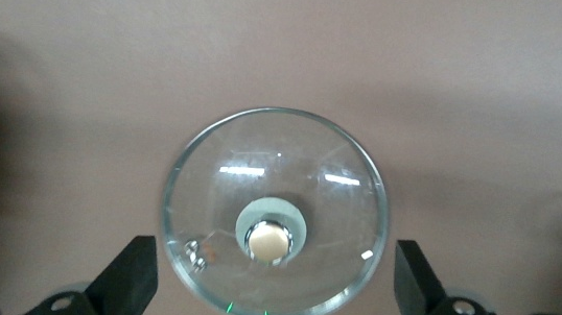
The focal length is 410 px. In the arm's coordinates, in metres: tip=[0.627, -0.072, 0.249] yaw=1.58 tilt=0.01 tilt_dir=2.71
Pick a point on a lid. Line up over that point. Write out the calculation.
Lid: at (275, 167)
Spot straight below the gripper: (291, 150)
Gap right in the image ≈ -0.017 m
Gap up in the image ≈ -0.018 m
Image right, in the arm's axes = (cos(yaw), sin(yaw)) = (cos(1.58), sin(1.58)) = (-0.009, 1.000)
Image up, in the arm's axes = (-sin(yaw), cos(yaw)) = (-1.000, -0.009)
Move = gap right × image right + gap up × image up = -0.017 × (-0.009, 1.000) + (-0.018) × (-1.000, -0.009) = (0.018, -0.017) m
Target = tip + move = (0.627, -0.072) + (0.018, -0.017) = (0.645, -0.089) m
Distance to move = √(0.018² + (-0.017)²) = 0.025 m
Lined up before moving (within 0.02 m)? 0.025 ≥ 0.02, so no
